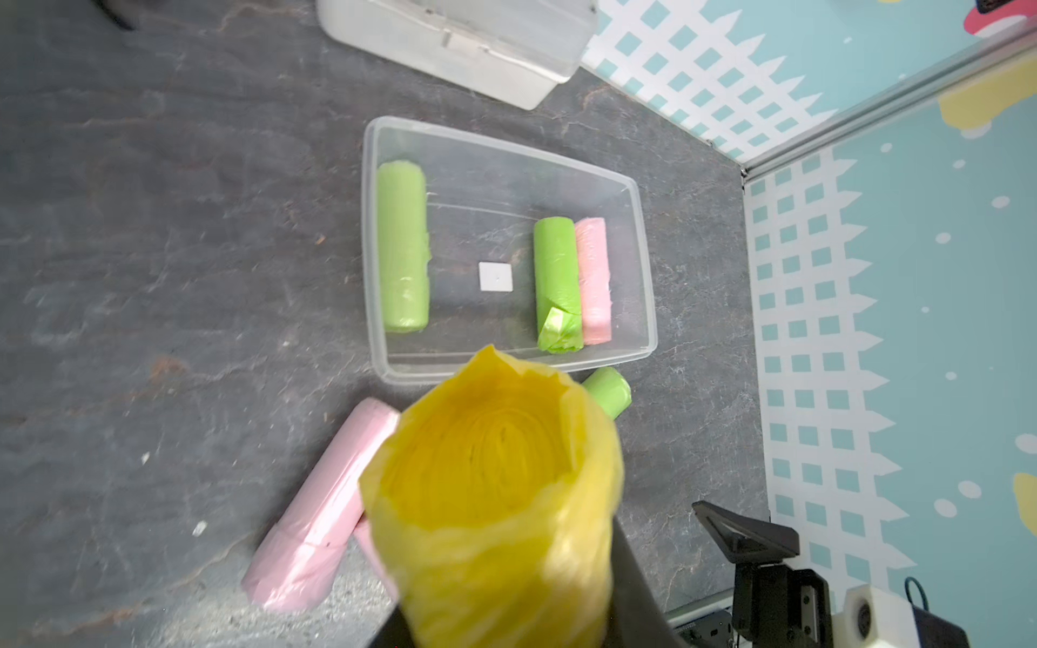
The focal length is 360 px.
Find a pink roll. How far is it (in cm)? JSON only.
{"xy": [289, 576], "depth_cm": 24.1}
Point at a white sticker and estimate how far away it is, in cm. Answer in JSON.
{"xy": [495, 273], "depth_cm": 40.8}
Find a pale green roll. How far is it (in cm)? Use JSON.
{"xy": [606, 385], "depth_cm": 42.5}
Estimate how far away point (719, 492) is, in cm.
55.5
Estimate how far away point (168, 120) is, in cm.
28.5
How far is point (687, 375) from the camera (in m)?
0.559
